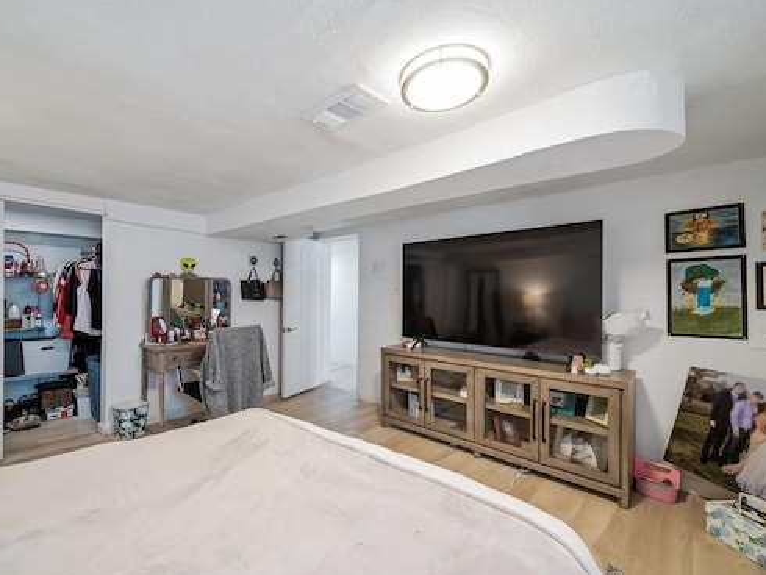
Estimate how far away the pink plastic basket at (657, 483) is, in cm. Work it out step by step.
Edge pixels: (634, 480), (680, 480)
Actual size ≈ 30.4 cm
Size in the image = 680 - 634 = 46 px
Focal length ≈ 360 px
Distance = focal length * actual size / size in the image = 360 * 30.4 / 46 = 237.9 cm
